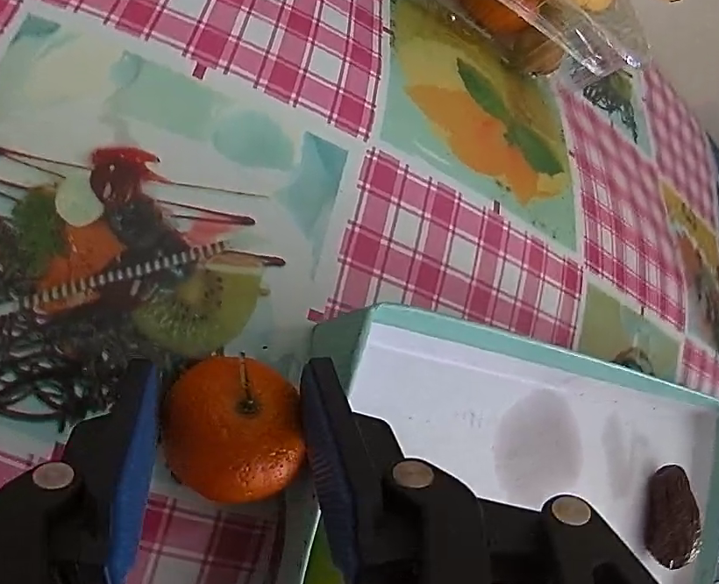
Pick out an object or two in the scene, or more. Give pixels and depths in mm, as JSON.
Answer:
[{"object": "white tray", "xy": [473, 363], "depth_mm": 183}]

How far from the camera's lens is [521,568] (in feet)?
0.243

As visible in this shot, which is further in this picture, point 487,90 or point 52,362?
point 487,90

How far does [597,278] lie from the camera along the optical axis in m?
0.240

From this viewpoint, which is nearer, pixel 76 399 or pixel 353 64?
pixel 76 399

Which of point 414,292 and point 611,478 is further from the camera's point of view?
point 611,478

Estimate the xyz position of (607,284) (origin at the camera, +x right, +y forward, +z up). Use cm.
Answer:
(12.3, 24.5, 0.1)

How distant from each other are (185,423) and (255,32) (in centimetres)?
12.8

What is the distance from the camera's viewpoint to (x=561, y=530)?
71mm

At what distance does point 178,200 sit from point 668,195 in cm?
34.3

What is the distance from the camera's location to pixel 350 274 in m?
0.169

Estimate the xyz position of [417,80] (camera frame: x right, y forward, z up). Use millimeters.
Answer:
(26, 201, 82)

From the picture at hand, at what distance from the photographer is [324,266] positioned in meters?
0.165

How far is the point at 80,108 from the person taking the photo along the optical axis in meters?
0.129

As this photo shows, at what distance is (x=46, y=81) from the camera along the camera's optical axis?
0.125 metres

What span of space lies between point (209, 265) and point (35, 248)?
4.8 centimetres

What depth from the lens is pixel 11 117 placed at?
0.118 m

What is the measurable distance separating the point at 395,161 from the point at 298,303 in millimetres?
63
